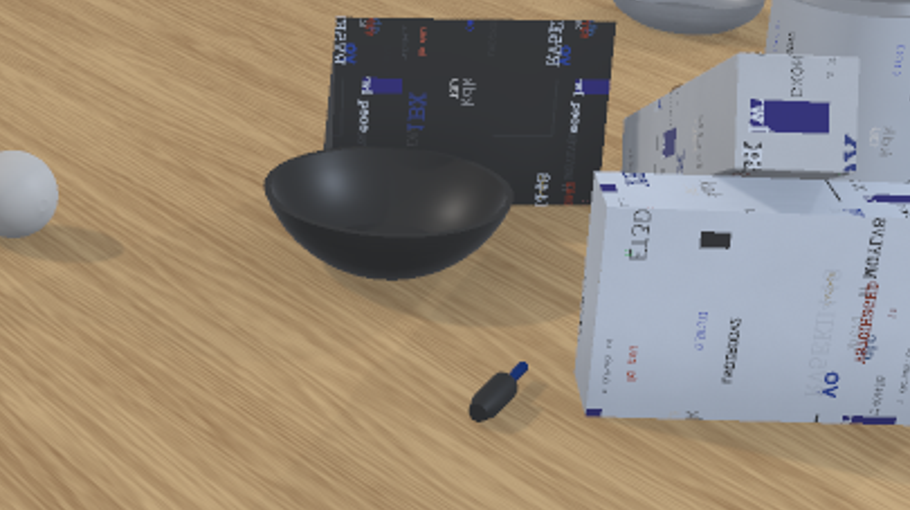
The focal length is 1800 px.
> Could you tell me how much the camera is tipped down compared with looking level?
roughly 23 degrees
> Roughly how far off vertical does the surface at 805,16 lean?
roughly 0 degrees
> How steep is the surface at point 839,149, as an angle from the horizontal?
roughly 65 degrees
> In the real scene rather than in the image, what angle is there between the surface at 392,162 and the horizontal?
roughly 64 degrees
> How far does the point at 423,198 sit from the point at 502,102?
roughly 6 centimeters
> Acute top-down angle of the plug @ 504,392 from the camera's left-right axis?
roughly 66 degrees
